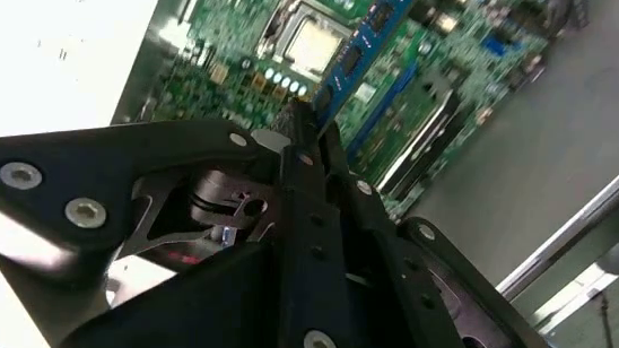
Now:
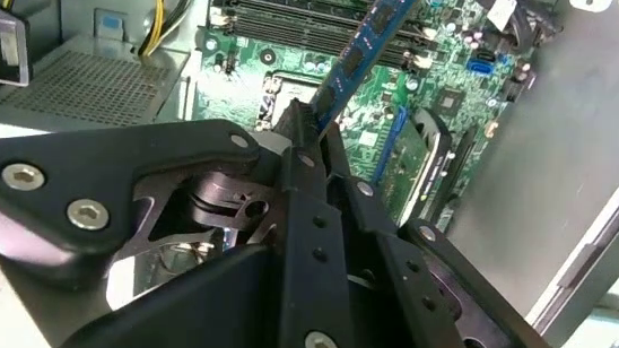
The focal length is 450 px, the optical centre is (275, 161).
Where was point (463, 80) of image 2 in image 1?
[473, 58]
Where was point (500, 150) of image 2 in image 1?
[487, 137]
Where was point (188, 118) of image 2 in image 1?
[187, 15]
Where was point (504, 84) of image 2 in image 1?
[509, 72]
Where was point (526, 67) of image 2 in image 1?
[537, 59]
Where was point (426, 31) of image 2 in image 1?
out of view
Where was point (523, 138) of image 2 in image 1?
[515, 127]
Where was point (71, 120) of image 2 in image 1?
out of view
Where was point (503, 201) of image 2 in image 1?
[479, 186]
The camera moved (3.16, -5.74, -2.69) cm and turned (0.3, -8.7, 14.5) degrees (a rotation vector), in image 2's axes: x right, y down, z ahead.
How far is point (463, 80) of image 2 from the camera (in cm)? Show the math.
In image 1: (473, 58)
Lens distortion: small
Without the rotation = (473, 58) rotated by (-0.3, 8.7, -14.5) degrees = (524, -6)
Shift in y = -6 - 80 = -86 px
Pixels from centre = -6 - 161 = -167 px
Depth = (focal length * move down - pixels from centre * move ahead) / shift = (450 * (-5.74) - (-167) * (-2.69)) / (-86) = (-2583 - 449.23) / (-86) = -3032.23 / (-86) = 35.3 cm
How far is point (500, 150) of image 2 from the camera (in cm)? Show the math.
In image 1: (487, 137)
Lens distortion: small
Without the rotation = (487, 137) rotated by (-0.3, 8.7, -14.5) degrees = (563, 71)
Shift in y = 71 - 150 = -79 px
Pixels from centre = 71 - 161 = -90 px
Depth = (focal length * move down - pixels from centre * move ahead) / shift = (450 * (-5.74) - (-90) * (-2.69)) / (-79) = (-2583 - 242.1) / (-79) = -2825.1 / (-79) = 35.8 cm
